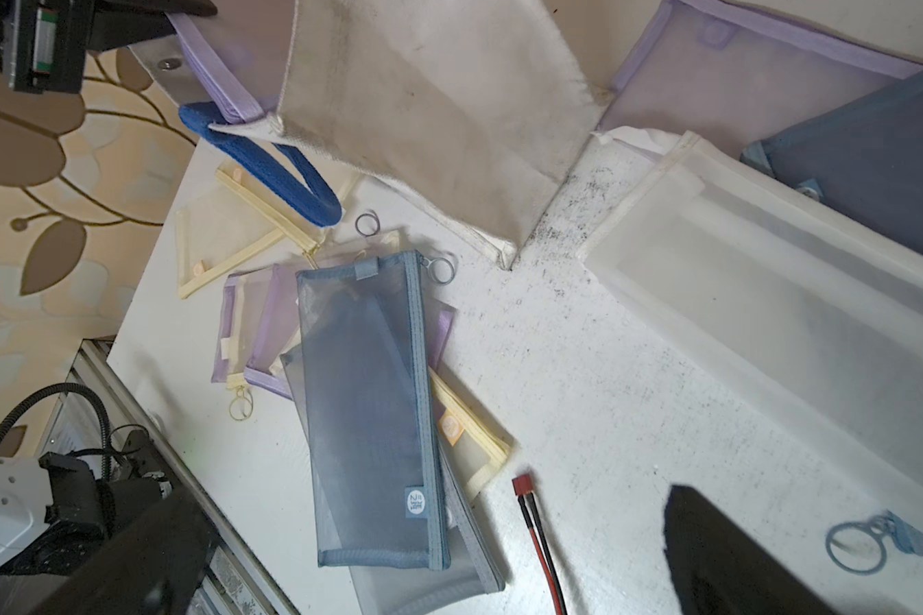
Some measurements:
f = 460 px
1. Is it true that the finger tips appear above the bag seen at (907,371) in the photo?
no
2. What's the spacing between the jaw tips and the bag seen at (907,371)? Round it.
11 inches
